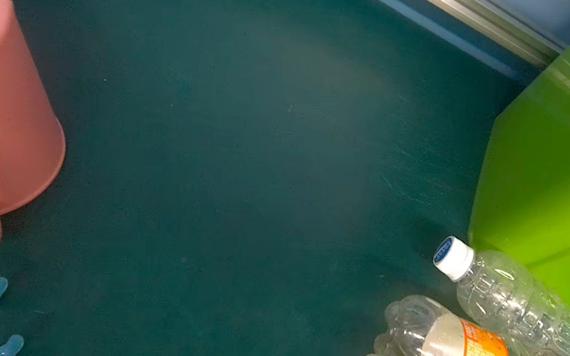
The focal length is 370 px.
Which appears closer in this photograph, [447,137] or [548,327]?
[548,327]

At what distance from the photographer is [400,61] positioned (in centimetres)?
43.5

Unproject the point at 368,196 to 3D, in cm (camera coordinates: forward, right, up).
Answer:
(34.3, 8.1, -1.8)

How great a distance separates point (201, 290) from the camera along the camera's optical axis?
0.281 m

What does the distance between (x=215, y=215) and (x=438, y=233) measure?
0.208 meters

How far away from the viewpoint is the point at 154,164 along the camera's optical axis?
0.311m

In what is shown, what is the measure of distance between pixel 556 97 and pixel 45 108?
1.354 ft

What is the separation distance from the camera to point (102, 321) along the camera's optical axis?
0.262m

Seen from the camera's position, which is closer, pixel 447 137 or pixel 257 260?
pixel 257 260

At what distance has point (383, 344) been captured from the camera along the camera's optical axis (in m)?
0.270

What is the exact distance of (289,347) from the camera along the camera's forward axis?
27.6cm

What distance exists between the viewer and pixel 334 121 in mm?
371

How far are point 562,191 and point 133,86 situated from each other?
1.148 feet

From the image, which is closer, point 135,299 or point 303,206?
point 135,299

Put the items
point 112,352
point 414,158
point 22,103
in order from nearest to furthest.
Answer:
point 22,103 → point 112,352 → point 414,158

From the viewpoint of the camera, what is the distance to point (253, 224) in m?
0.308

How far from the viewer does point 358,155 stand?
36.0 cm

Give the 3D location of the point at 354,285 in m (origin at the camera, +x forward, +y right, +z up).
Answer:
(0.305, 0.060, -0.085)

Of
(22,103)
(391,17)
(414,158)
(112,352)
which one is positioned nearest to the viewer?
(22,103)

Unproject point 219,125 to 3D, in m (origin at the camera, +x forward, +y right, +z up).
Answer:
(0.338, -0.052, 0.041)

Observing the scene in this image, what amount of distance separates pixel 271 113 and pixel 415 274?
0.630ft
